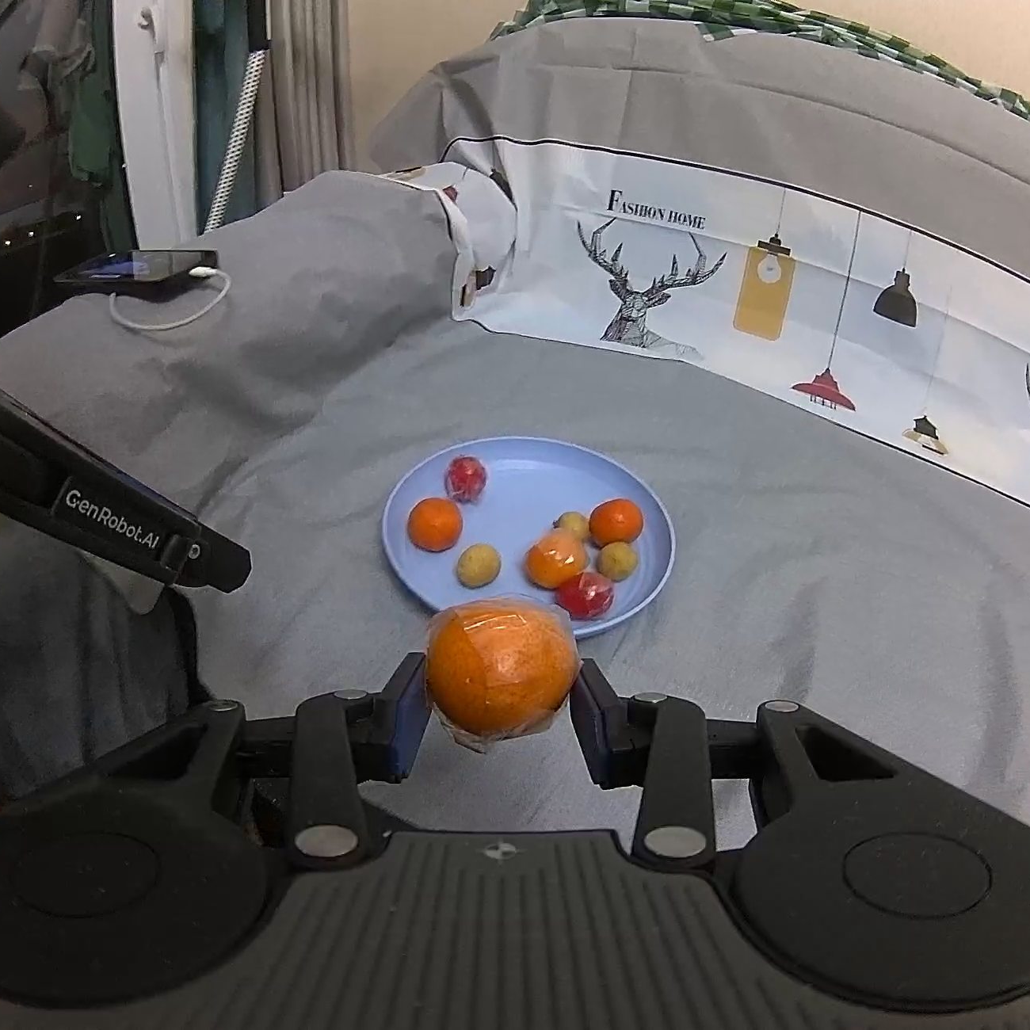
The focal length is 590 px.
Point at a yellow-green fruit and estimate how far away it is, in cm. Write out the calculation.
Position in the image: (479, 562)
Opposite edges: (461, 583), (494, 549)
Span in pixels = sqrt((494 - 461)^2 + (583 - 549)^2) = 47 px
Actual span ≈ 3.1 cm
Distance from the camera = focal length * actual span / span in pixels = 590 * 3.1 / 47 = 38.9 cm
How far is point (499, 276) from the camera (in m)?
0.735
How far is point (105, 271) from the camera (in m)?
0.384
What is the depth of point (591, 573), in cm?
37.0
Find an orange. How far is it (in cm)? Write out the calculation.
Position in the image: (501, 659)
Opposite edges: (426, 676), (577, 654)
Span in pixels = sqrt((577 - 426)^2 + (676 - 654)^2) = 153 px
Actual span ≈ 3.4 cm
Distance from the camera = focal length * actual span / span in pixels = 590 * 3.4 / 153 = 13.1 cm
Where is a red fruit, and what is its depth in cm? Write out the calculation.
Position in the image: (585, 595)
Opposite edges: (571, 578), (604, 612)
Span in pixels = sqrt((604 - 571)^2 + (612 - 578)^2) = 47 px
Actual span ≈ 2.9 cm
Distance from the camera = focal length * actual span / span in pixels = 590 * 2.9 / 47 = 36.4 cm
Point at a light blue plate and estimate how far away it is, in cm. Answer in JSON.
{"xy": [537, 481], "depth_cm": 46.5}
